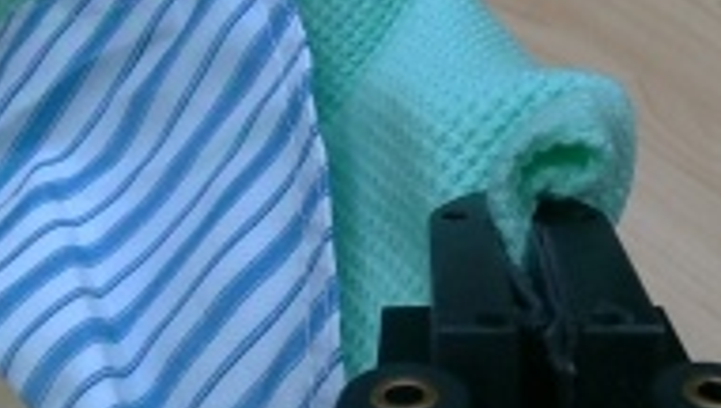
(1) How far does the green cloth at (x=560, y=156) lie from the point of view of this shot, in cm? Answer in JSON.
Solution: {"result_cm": 11.0}
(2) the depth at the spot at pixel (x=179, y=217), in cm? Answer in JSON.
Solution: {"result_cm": 14.0}
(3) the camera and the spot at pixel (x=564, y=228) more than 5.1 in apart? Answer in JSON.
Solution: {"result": false}
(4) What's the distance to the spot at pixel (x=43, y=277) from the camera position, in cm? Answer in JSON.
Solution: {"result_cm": 14.1}
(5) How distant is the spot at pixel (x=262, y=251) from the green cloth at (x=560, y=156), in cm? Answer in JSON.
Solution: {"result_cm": 4.7}
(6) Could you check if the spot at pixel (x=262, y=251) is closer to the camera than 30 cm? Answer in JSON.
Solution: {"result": true}
